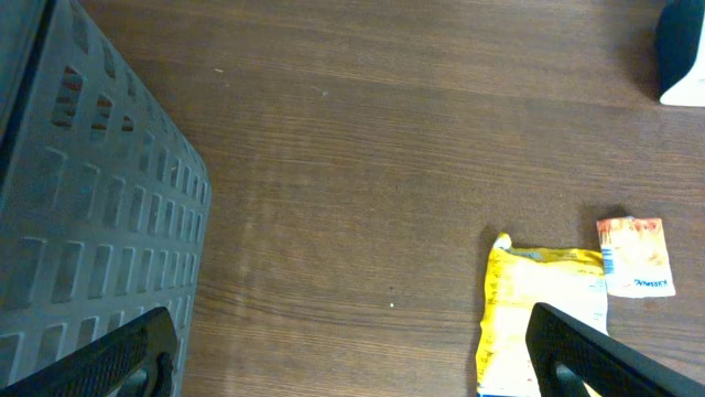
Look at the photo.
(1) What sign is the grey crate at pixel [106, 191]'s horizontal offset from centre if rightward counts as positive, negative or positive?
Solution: Negative.
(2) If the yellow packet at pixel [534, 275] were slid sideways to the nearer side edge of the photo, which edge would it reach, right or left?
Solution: Right.
